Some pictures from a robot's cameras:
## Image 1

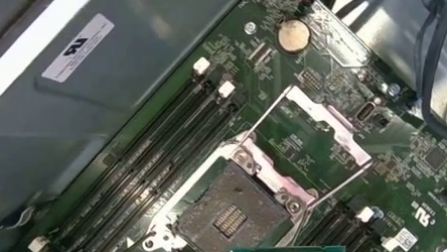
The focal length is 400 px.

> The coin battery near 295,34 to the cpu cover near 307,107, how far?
I'd say 46 mm.
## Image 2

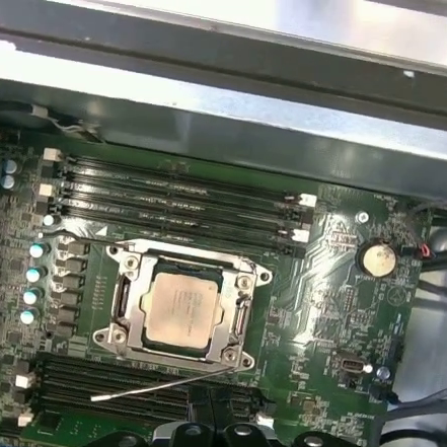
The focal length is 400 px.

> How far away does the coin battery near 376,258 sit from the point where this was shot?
Close to 242 mm.
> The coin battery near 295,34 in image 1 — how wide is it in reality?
Around 20 mm across.
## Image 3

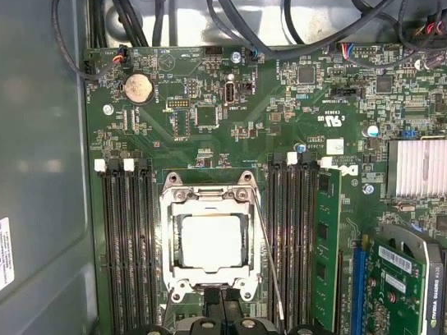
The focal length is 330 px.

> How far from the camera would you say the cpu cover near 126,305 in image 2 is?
It's 246 mm away.
